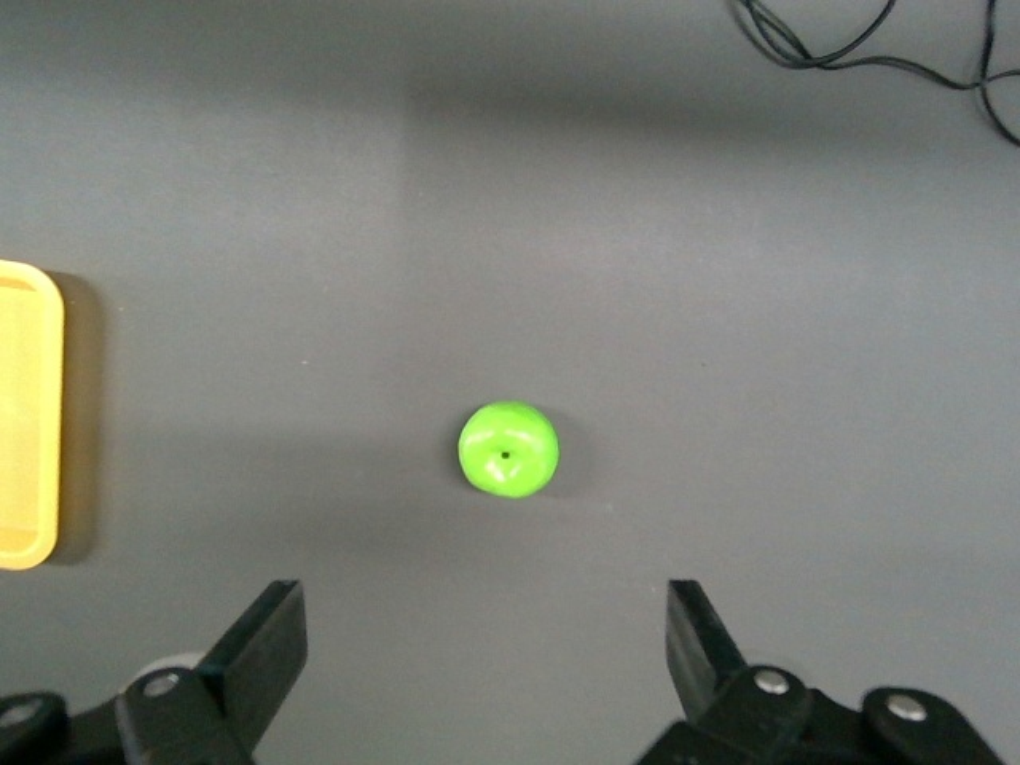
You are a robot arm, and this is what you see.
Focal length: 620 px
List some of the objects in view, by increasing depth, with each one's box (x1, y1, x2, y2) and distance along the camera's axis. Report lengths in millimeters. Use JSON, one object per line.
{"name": "green apple", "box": [459, 402, 559, 499], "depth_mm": 477}
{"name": "yellow plastic tray", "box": [0, 260, 64, 569], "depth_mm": 531}

